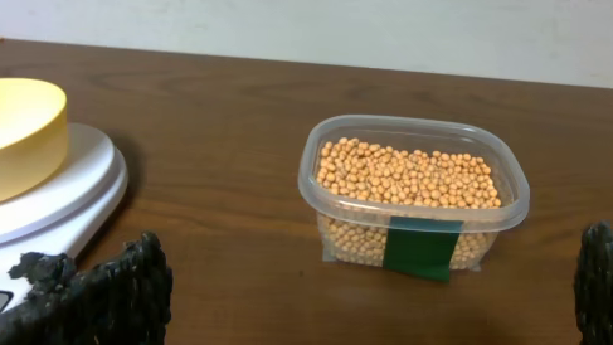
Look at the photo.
With pixel x increasing to the right, is the image centre's x minus the white scale located at (48, 220)'s x-coordinate negative or positive?
A. negative
B. positive
B

Which side edge, right or left, would the white scale located at (48, 220) leave the frame through if it took the shortest horizontal path out?
A. right
B. left
B

